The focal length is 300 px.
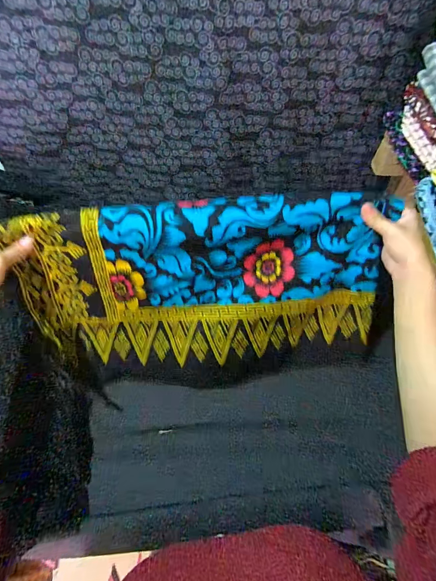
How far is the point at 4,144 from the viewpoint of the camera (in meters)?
0.622

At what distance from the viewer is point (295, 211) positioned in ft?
1.288

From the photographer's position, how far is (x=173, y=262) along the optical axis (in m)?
0.412

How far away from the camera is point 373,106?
1.848 ft

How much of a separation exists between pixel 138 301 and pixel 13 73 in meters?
0.461

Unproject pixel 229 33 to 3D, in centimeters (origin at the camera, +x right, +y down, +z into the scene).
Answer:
(1.8, -40.9, 46.1)

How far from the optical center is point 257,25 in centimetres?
45.5

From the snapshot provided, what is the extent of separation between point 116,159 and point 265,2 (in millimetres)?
397

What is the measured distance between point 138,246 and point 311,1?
1.486ft

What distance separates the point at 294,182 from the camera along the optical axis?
708 millimetres

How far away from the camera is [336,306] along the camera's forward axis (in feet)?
1.593

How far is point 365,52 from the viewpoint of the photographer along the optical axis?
19.40 inches

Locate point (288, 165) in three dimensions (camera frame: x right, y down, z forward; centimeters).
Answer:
(16.0, -28.2, 67.2)

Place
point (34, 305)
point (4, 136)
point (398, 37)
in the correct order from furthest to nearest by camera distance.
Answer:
point (4, 136) → point (398, 37) → point (34, 305)

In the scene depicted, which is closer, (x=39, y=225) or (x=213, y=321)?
(x=39, y=225)

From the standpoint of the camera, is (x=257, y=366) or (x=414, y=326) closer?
(x=414, y=326)

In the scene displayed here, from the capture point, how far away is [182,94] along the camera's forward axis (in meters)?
0.535

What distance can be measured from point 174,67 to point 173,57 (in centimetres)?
1.4

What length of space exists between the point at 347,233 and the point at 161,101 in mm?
415

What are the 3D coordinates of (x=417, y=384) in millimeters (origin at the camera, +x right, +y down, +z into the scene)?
(240, 112, 374)

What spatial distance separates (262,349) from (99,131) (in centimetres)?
53.9

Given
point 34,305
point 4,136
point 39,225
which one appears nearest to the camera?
point 39,225

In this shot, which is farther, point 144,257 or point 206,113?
point 206,113
